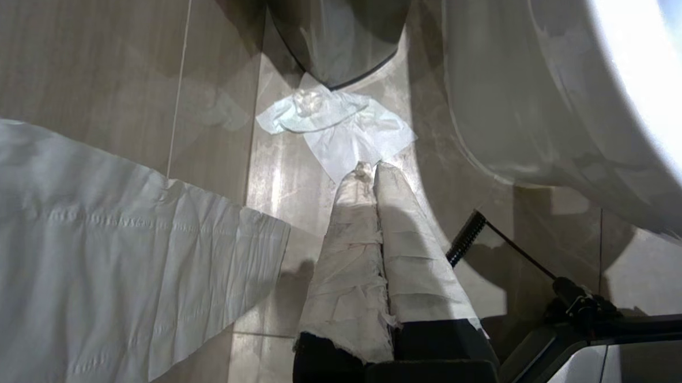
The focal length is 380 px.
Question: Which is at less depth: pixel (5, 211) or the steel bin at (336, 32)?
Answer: Pixel (5, 211) is closer.

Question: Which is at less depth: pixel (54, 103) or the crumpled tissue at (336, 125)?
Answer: Pixel (54, 103) is closer.

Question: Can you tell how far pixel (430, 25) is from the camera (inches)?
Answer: Roughly 27.8 inches from the viewpoint.

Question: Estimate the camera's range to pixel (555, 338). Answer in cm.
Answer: It's roughly 41.9 centimeters from the lens.

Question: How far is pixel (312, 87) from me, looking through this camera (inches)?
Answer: It's 26.2 inches away.

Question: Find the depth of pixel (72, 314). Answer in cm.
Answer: Maybe 12.8 centimeters.

